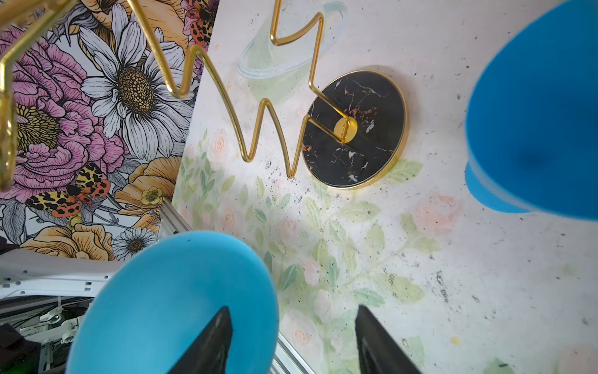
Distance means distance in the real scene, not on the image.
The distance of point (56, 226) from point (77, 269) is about 283 mm.
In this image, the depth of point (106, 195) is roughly 592 mm.
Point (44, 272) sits 352 mm from the camera.
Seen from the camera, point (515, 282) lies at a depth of 201 mm.
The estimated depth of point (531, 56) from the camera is 100 mm.
